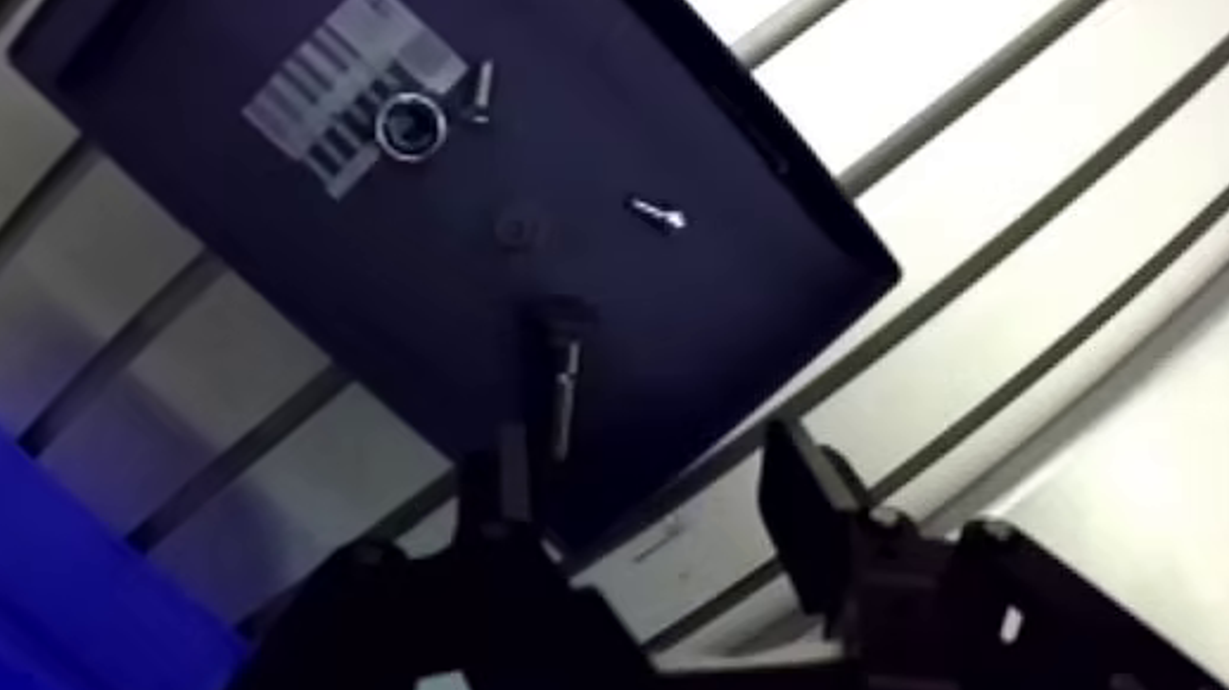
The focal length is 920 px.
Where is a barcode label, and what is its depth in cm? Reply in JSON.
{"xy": [373, 55], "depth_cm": 22.5}
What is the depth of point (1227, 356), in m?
0.26
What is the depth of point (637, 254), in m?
0.25
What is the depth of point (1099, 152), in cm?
24.9
